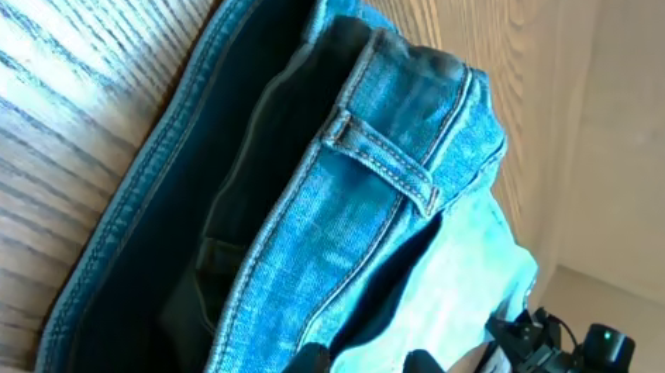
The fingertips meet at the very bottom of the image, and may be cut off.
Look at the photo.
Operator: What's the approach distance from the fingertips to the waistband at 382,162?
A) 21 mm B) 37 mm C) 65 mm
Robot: C)
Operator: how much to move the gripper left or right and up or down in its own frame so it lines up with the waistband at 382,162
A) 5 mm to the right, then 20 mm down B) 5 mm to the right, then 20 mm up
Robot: B)
